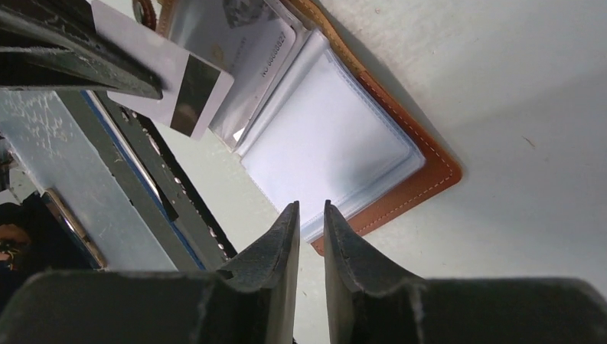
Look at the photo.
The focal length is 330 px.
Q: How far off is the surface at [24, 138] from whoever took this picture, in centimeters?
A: roughly 52.2 cm
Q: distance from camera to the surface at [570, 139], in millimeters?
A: roughly 102 mm
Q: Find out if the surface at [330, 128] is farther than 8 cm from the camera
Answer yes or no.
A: yes
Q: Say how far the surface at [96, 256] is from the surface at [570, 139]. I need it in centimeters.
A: roughly 67.4 cm
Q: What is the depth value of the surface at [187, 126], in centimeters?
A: roughly 17.6 cm
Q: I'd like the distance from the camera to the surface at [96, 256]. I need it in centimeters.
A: roughly 58.2 cm
